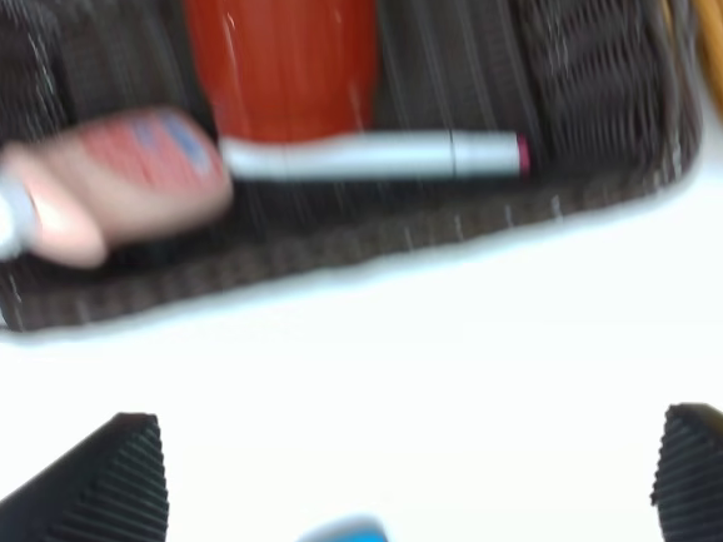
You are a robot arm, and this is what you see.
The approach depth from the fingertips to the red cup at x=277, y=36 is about 20.4cm.
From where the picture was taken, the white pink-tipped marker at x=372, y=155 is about 35.7cm away.
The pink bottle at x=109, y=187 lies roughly 21.2cm from the fingertips.
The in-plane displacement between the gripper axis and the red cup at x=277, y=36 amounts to 4.6cm to the left and 3.5cm up.
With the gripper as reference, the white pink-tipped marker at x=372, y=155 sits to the left.
